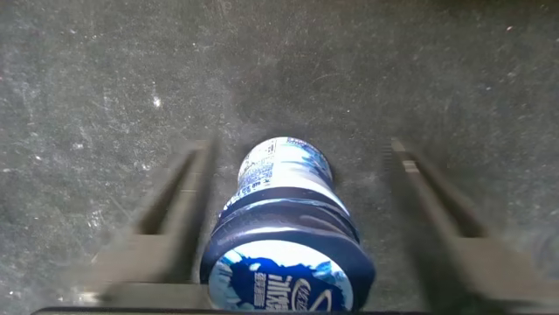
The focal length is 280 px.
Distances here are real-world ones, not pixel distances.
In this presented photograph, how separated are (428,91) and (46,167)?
0.206 metres

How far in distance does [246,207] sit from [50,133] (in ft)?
0.439

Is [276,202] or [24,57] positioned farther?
[24,57]

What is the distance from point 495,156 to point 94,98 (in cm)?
20.7

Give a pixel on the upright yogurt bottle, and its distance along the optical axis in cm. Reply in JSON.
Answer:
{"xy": [284, 228], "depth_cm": 7.1}

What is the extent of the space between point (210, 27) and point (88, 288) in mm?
112

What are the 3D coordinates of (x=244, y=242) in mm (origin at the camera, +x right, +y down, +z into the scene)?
(-8, 21, 72)

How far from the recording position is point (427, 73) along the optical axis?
0.437 feet

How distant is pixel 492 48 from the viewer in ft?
0.421

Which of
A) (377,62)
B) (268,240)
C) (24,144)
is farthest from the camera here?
(24,144)

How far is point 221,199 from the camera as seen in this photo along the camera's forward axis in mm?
158

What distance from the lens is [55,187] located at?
0.161m

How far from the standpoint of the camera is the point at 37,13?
0.432ft

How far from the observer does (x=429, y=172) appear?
10.7cm

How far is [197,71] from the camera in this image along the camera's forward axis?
0.137 meters

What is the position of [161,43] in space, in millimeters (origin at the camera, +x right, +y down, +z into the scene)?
(-55, -55, 134)

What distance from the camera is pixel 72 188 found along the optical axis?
0.526ft

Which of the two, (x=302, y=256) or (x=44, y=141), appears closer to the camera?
(x=302, y=256)
